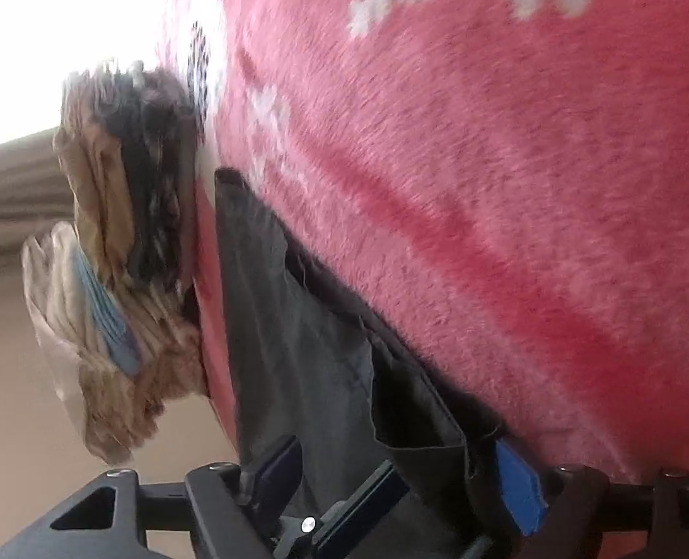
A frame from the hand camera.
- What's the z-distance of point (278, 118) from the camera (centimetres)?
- Approximately 24.5 centimetres.
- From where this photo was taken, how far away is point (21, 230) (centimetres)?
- Its depth is about 149.8 centimetres.
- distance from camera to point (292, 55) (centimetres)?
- It's 21.8 centimetres away.
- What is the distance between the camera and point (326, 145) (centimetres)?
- The depth is 20.2 centimetres.
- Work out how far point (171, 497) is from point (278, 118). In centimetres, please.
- It's about 21.1 centimetres.
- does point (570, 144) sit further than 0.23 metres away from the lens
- No
